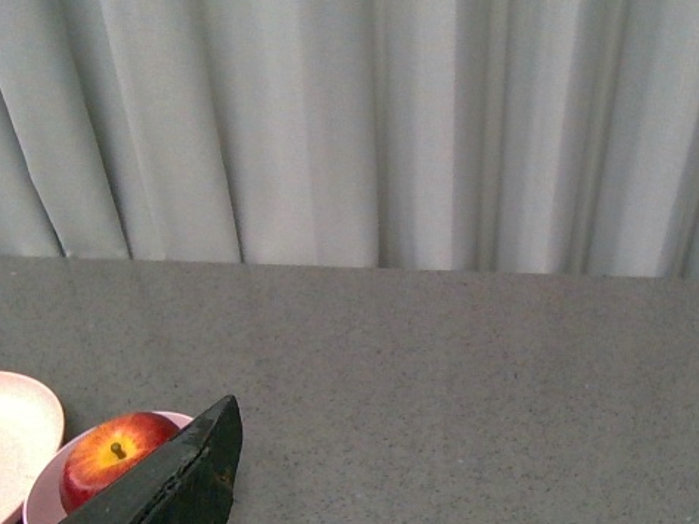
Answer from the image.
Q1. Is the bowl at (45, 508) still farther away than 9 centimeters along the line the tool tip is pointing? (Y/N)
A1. Y

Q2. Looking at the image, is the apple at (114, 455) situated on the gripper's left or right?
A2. left

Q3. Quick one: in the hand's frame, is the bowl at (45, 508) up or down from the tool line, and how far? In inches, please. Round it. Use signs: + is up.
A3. -10

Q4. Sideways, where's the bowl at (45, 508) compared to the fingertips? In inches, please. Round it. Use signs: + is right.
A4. -10

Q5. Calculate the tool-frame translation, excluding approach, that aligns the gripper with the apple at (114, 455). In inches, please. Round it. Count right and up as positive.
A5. (-8, -8)

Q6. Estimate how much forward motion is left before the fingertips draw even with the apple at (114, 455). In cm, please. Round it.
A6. 19

